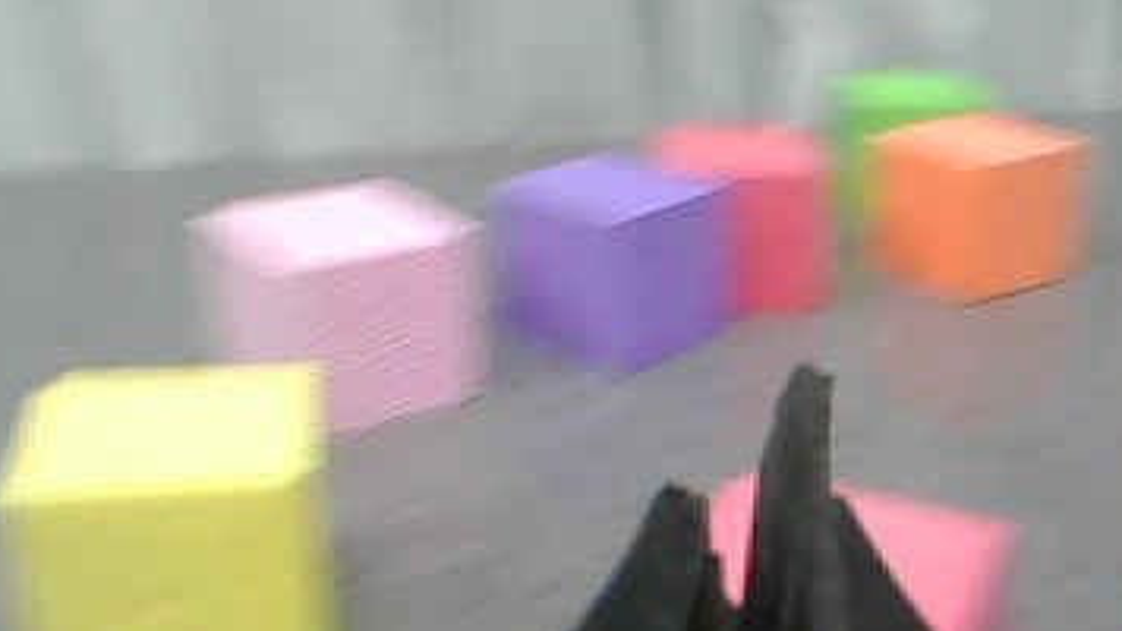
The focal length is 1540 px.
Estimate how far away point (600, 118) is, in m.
0.836
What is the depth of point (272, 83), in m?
0.764
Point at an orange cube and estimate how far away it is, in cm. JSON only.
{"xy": [984, 187], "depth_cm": 61.5}
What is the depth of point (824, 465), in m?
0.116
